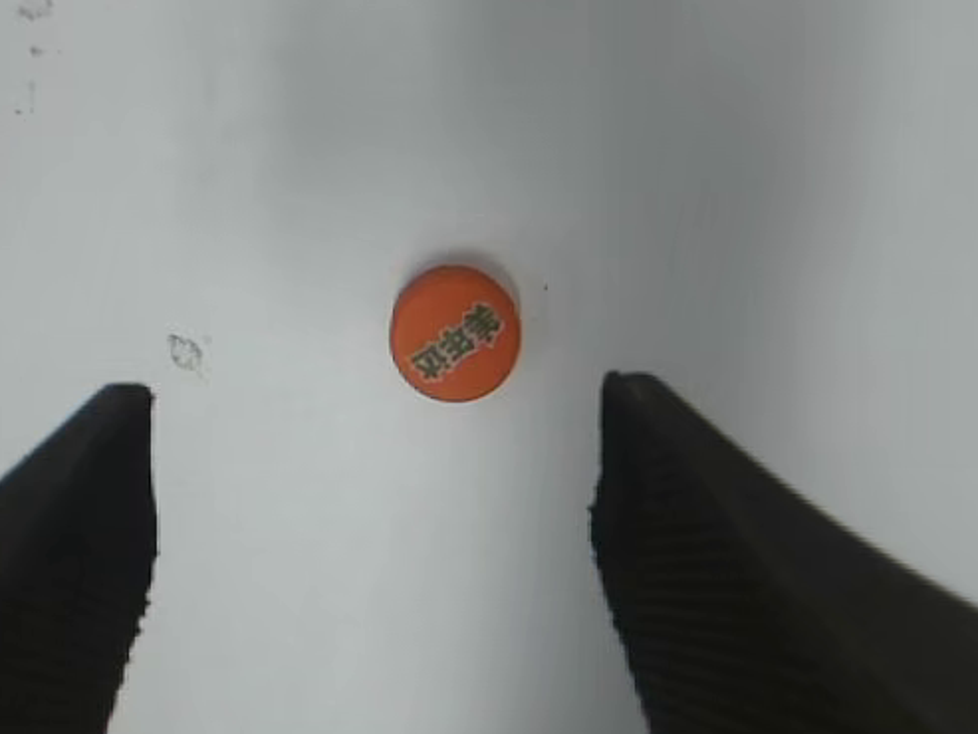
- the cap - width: 2.9 cm
